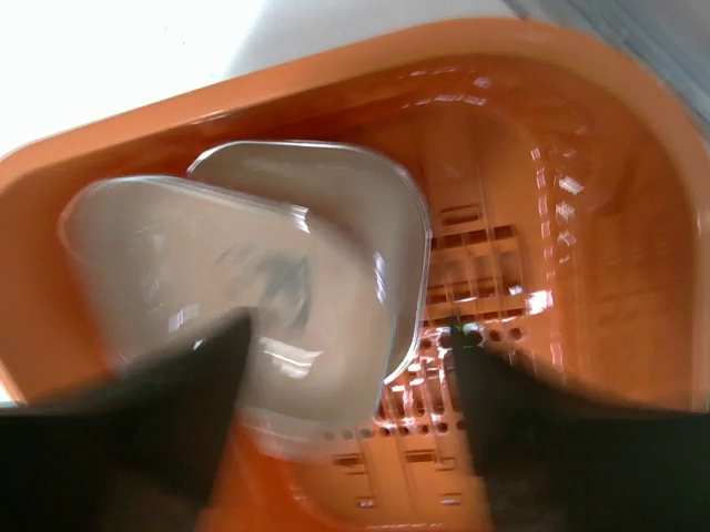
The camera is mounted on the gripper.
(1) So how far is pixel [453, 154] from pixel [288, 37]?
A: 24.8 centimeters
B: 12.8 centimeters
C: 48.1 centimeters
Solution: B
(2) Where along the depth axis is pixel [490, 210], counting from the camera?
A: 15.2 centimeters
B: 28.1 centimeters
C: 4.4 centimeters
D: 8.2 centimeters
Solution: B
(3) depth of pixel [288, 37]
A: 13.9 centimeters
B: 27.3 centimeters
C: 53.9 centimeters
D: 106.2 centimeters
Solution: B
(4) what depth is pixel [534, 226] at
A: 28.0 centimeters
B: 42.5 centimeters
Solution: A
